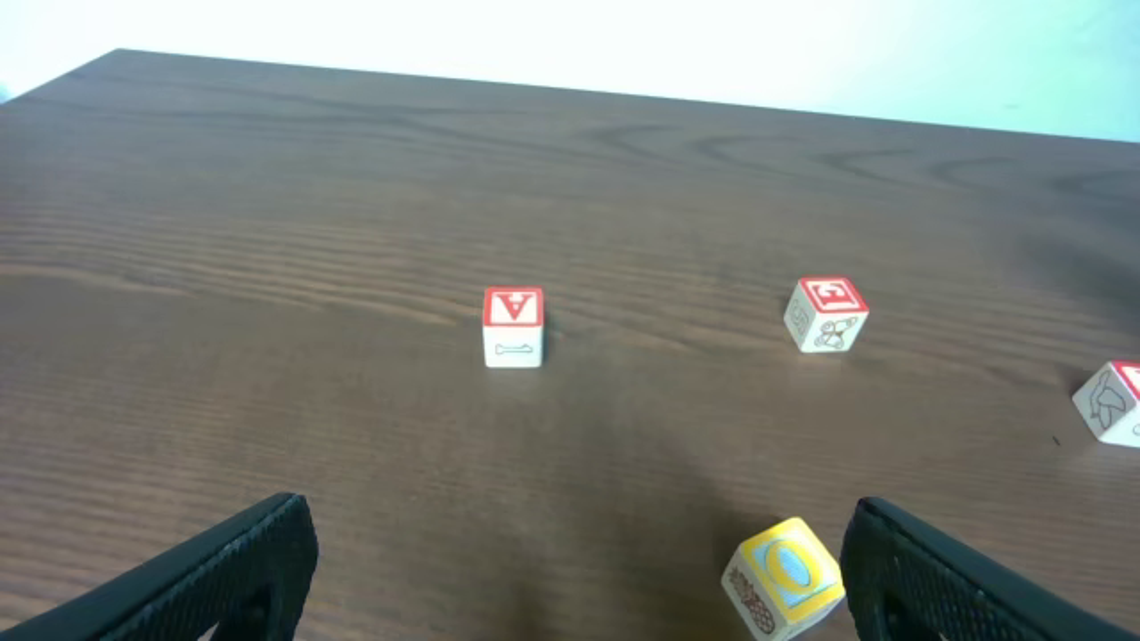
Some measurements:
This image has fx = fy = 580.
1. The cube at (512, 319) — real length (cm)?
I'd put the cube at (512, 319) at 4.2 cm.
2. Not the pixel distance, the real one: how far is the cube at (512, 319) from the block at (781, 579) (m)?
The distance is about 0.164 m.
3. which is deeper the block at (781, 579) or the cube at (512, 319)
The cube lies farther out.
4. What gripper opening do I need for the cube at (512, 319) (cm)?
Something like 2.9 cm.
